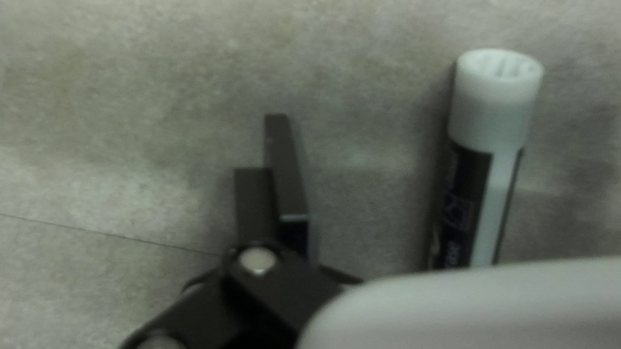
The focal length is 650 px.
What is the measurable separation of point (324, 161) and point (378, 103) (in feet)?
0.07

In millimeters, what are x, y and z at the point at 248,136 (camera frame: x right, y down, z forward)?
(-15, -9, 159)

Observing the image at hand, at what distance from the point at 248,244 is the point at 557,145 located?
0.318 ft

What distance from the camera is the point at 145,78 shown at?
14.7 centimetres

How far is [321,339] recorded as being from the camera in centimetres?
7.8

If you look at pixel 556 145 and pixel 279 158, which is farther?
pixel 556 145

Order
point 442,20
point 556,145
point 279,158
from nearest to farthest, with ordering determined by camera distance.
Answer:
point 279,158 < point 442,20 < point 556,145

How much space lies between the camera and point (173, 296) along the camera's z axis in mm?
186

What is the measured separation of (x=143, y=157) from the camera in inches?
6.26

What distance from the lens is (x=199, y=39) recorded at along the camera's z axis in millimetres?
144

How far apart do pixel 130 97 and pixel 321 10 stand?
0.05 m

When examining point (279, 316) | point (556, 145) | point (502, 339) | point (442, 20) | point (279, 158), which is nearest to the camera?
point (502, 339)

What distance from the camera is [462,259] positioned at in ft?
0.55

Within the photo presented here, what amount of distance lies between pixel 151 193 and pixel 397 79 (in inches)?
2.69

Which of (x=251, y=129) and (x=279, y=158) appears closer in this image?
(x=279, y=158)

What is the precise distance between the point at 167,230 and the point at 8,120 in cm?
5.0

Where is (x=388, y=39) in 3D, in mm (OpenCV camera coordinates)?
(18, -31, 149)

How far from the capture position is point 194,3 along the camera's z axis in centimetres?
13.9

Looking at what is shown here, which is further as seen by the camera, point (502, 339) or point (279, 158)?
point (279, 158)

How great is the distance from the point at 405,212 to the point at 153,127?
7.1 centimetres

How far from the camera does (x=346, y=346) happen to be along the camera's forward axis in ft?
0.25

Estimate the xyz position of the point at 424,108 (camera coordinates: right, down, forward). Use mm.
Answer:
(28, -16, 161)

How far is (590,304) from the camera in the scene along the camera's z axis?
0.08 meters
